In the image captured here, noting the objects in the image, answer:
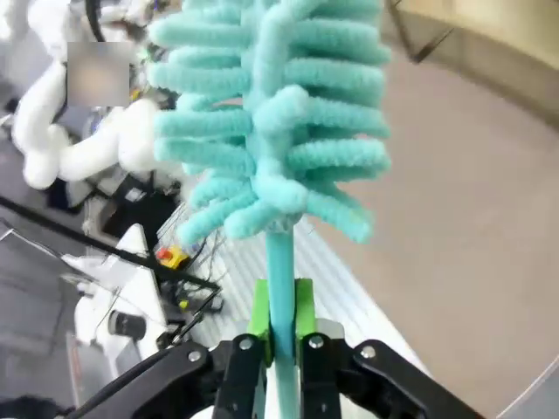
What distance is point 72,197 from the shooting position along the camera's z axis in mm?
2530

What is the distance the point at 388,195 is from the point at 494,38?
34.0cm

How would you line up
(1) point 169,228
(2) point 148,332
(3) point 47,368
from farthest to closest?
(3) point 47,368 > (1) point 169,228 > (2) point 148,332

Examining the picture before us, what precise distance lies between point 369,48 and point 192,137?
0.199 ft

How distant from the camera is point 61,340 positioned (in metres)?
2.821

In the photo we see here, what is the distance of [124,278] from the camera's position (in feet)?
3.321

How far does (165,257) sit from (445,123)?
89.4 cm

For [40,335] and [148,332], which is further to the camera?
[40,335]

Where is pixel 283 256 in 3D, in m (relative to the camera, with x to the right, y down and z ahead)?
(0.001, 0.014, 0.109)

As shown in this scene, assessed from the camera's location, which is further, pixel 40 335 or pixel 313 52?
pixel 40 335

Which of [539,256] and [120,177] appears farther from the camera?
[120,177]

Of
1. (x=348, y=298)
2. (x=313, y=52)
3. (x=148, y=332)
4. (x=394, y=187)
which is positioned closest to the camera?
(x=313, y=52)

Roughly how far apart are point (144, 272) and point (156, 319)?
7.39 inches

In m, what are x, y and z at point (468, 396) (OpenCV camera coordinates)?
(0.278, 0.267, 0.351)

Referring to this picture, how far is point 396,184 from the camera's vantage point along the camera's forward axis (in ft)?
1.829

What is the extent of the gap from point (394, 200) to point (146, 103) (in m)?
0.745

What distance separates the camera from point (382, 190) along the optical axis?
570 millimetres

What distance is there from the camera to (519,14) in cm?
33.3

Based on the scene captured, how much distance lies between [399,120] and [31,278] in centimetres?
408.8

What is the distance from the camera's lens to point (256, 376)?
8.6 cm

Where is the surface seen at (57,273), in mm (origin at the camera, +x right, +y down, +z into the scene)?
(-2858, 750, 3322)

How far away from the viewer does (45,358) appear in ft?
8.126

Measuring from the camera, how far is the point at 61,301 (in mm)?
3156
